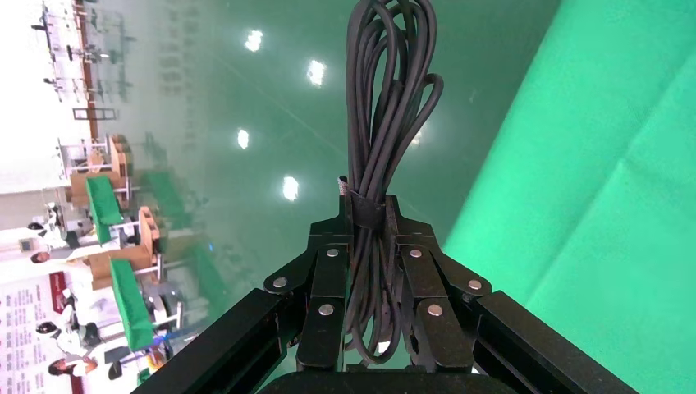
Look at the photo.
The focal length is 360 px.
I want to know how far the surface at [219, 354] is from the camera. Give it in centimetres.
8.2 cm
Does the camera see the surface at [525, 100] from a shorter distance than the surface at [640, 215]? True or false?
False
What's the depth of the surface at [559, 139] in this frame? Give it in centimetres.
35.2 cm
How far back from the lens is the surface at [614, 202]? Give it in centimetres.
32.8 cm
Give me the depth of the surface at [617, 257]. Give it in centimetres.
33.5 cm
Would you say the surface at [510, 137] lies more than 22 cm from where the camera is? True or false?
True
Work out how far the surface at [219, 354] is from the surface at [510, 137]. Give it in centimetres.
38.2 cm
